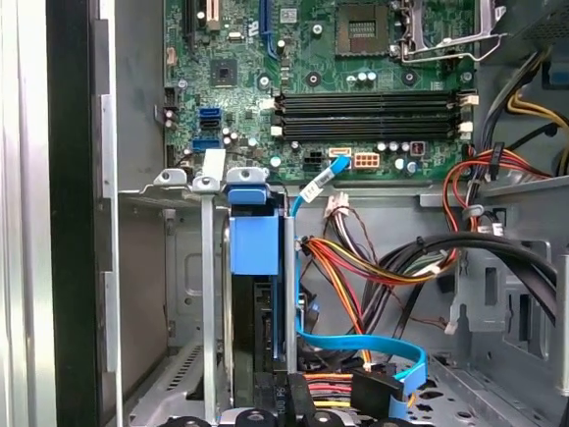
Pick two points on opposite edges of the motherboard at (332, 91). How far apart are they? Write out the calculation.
True size ≈ 23.4 cm
Opposite edges: (166, 91), (471, 91)
Apparent size = 471 − 166 = 305 px
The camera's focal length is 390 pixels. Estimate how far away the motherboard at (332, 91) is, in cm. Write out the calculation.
Depth = focal length × true size ÷ apparent size = 390 × 23.4 ÷ 305 = 29.9 cm
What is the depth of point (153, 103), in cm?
29.4
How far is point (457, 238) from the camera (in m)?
0.250
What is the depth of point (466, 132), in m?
0.285
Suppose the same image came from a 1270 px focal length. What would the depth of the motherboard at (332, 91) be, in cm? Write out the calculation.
Depth = focal length × true size ÷ apparent size = 1270 × 23.4 ÷ 305 = 97.4 cm
